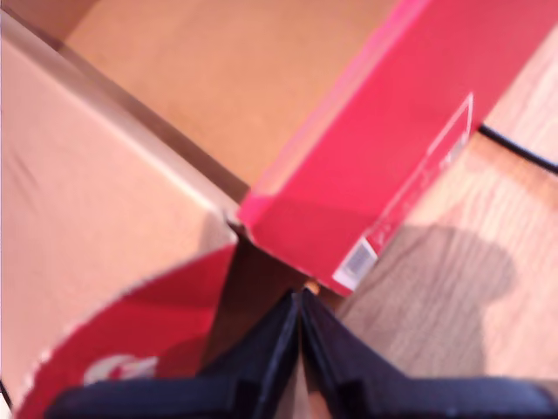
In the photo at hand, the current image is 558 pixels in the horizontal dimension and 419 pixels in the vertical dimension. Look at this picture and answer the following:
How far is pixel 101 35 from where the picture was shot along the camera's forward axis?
1.082 feet

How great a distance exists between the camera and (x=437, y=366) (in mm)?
167

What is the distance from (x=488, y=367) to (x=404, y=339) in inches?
1.33

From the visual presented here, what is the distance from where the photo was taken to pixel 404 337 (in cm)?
17.5

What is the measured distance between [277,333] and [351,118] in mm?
55

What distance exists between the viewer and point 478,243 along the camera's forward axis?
6.97 inches

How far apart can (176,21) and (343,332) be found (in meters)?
0.289

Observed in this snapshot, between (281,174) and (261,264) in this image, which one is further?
(261,264)

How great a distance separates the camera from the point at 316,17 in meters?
0.254

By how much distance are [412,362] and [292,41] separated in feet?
0.662

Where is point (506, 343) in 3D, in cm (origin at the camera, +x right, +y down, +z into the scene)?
(8.8, 5.1, 16.1)

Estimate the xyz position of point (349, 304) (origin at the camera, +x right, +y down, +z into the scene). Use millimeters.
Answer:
(29, 41, 188)

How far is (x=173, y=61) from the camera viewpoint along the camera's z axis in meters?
0.290

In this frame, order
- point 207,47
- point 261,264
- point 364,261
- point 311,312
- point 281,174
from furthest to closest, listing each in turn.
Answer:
1. point 207,47
2. point 261,264
3. point 364,261
4. point 311,312
5. point 281,174

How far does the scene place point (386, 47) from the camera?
0.083m

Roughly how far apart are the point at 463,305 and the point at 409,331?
0.084 feet

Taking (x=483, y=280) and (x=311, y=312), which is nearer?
(x=311, y=312)

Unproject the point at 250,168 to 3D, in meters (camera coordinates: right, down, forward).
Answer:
(-0.023, -0.030, 0.234)

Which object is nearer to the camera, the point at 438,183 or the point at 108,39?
the point at 438,183

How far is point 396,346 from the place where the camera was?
17.5 cm

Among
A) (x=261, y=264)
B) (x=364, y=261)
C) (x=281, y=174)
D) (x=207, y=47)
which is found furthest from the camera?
(x=207, y=47)

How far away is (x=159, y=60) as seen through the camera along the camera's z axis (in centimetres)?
29.5
